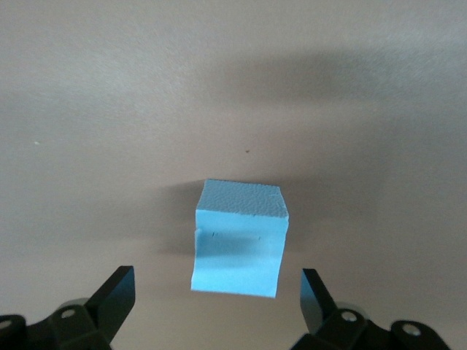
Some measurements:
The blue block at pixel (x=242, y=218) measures 5.5 centimetres across.
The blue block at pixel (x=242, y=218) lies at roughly 17.1 centimetres from the camera.
